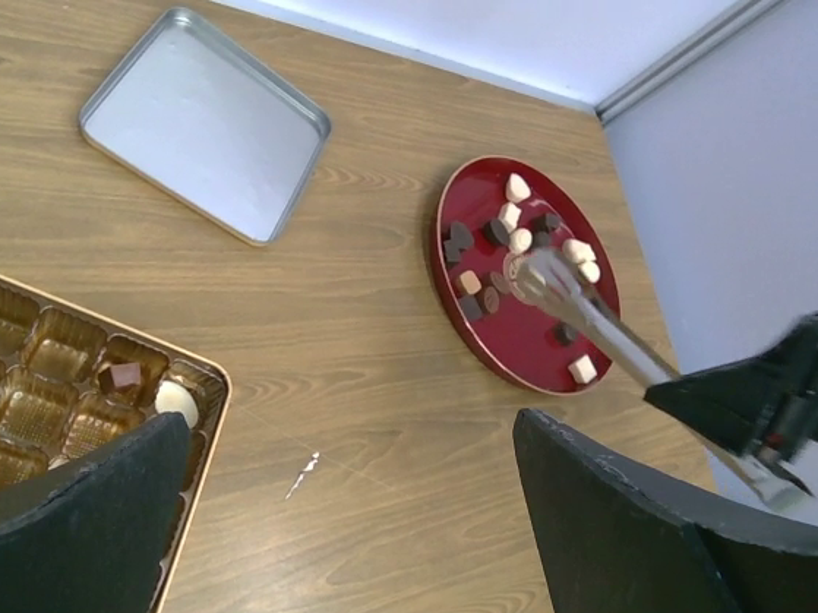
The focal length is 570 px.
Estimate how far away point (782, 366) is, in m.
0.36
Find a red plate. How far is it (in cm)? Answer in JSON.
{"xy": [514, 340], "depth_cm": 64.0}
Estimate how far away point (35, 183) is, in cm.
42.4
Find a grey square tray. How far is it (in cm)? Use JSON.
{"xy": [192, 113], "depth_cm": 51.4}
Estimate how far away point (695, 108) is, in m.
0.84
